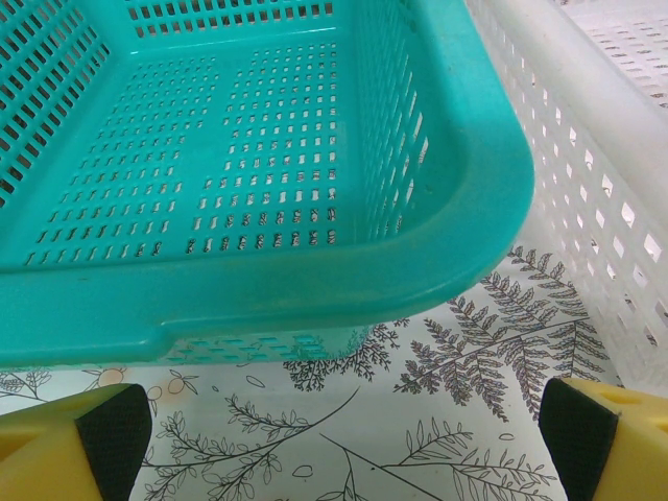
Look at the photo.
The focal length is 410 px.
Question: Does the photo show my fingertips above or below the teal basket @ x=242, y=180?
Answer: The fingertips appear below the teal basket @ x=242, y=180 in the photo.

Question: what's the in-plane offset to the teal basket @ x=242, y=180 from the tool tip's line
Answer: Depth aside, aligning with the teal basket needs a move of 5.7 cm to the left and 0.7 cm up.

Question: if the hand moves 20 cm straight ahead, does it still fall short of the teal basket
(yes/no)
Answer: No

